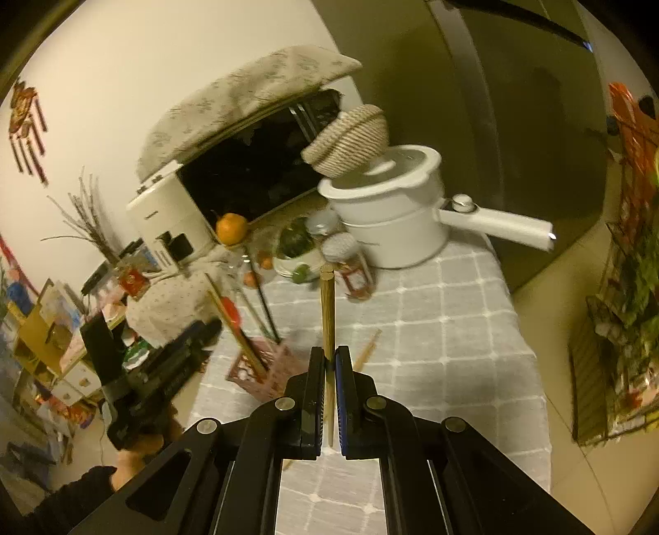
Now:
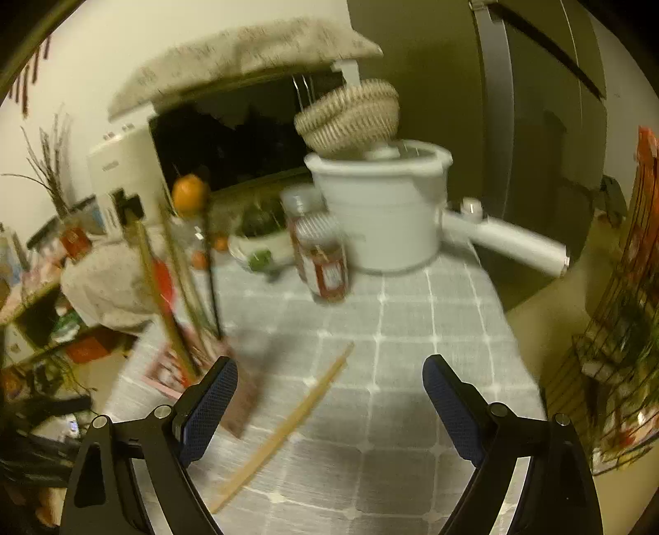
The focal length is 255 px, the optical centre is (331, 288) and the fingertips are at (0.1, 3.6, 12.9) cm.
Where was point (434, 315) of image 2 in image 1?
[443, 298]
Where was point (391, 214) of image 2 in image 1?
[395, 223]
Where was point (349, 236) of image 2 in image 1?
[366, 246]
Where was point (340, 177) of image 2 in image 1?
[347, 200]
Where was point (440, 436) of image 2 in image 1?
[446, 396]
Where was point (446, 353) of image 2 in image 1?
[452, 329]
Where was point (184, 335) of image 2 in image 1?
[251, 343]
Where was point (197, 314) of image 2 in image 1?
[258, 325]
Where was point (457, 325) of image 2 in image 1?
[462, 304]
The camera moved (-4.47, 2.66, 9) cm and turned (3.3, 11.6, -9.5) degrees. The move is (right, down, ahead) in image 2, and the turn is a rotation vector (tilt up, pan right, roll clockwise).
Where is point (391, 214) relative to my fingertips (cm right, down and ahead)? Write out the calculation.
Match in image 1: (395, 223)
Lens distortion: small
Without the rotation = (395, 223) rotated by (-3.3, -11.6, 9.5) degrees = (350, 247)
Parallax in x = 350 - 391 = -41 px
Pixels from centre = 350 - 331 = 19 px
Depth = (focal length * move right - pixels from centre * move ahead) / parallax = (255 * (-4.47) - 19 * 9) / (-41) = (-1139.85 - 171) / (-41) = -1310.85 / (-41) = 32.0 cm
Right of the camera ≈ 8.0 cm
Down from the camera ≈ -9.9 cm
From the fingertips = (right, down, depth) - fingertips = (8.0, -9.9, 32.0) - (0.1, 3.6, 12.9) = (7.9, -13.5, 19.1) cm
If I closed now, would that point be between the fingertips? no
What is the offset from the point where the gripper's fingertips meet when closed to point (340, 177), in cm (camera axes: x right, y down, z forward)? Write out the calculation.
Match in image 1: (347, 200)
Lens distortion: too large to triangulate
Estimated depth ≈ 30.9 cm
Right of the camera ≈ 1.1 cm
Down from the camera ≈ -14.5 cm
From the fingertips = (right, down, depth) - fingertips = (1.1, -14.5, 30.9) - (0.1, 3.6, 12.9) = (1.0, -18.1, 18.0) cm
If I closed now, would that point be between the fingertips? no
